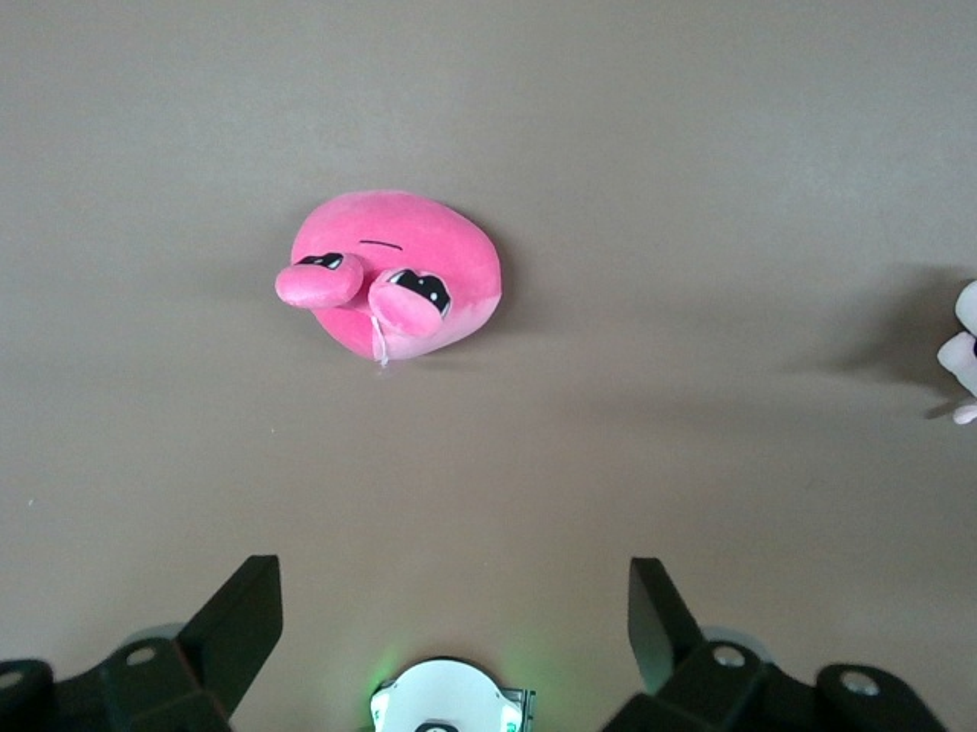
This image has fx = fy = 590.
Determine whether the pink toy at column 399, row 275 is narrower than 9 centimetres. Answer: No.
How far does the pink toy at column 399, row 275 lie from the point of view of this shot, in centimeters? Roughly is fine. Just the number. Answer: 41
